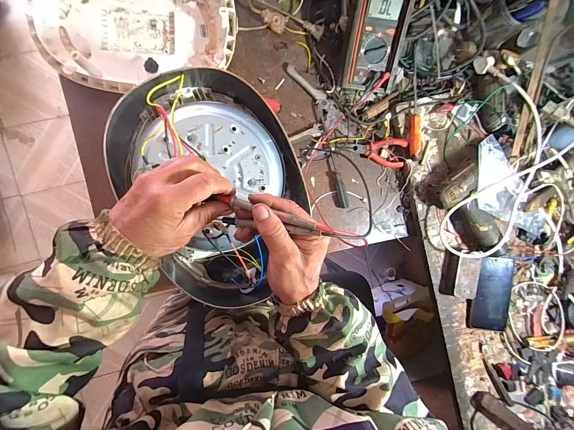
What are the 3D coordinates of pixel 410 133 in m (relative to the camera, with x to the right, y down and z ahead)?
(0.259, -0.171, 0.616)

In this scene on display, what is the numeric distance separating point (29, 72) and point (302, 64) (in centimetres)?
127.2

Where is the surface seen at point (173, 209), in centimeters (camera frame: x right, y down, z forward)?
(-10.4, -0.5, 25.7)

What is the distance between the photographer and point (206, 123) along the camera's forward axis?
1.292 ft

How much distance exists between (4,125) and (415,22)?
154.6 centimetres

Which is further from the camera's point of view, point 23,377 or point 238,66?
point 238,66

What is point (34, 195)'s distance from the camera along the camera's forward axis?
119.9cm

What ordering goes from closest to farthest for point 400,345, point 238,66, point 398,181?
point 238,66 → point 398,181 → point 400,345

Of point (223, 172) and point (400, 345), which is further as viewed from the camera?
point (400, 345)

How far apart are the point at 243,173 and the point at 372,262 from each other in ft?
3.98

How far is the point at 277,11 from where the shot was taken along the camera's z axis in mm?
584

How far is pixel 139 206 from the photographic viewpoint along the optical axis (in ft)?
0.84

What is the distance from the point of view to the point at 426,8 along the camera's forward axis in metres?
0.59

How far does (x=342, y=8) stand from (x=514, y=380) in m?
0.90

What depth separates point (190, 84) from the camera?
0.47m

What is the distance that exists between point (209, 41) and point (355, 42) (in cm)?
27.7

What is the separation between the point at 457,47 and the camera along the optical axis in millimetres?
655

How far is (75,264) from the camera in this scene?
24.1cm

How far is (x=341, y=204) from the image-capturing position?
0.62m

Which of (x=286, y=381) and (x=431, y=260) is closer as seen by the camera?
(x=286, y=381)

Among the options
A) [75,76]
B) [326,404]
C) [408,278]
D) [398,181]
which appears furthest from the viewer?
[408,278]

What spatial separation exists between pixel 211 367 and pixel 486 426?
0.68 m

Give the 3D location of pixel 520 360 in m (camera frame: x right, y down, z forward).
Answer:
(0.536, 0.336, 0.659)
